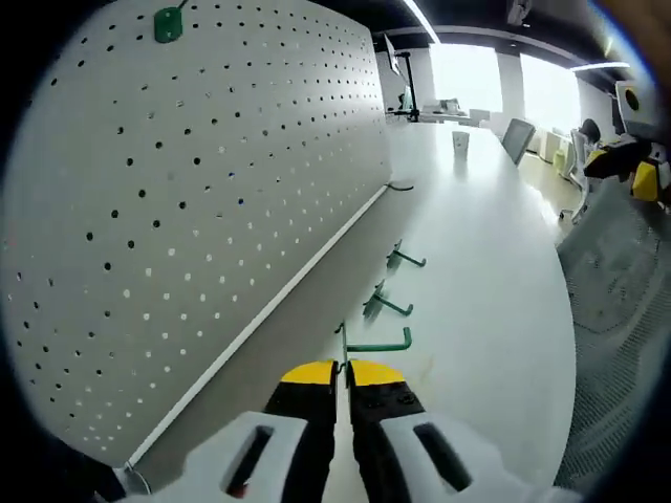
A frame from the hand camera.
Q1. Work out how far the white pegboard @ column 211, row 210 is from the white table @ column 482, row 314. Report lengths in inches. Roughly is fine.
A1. 11

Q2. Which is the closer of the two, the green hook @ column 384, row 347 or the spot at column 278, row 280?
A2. green hook @ column 384, row 347

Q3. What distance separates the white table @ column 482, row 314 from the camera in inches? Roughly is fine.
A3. 7

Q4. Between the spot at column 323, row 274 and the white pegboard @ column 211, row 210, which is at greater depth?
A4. spot at column 323, row 274

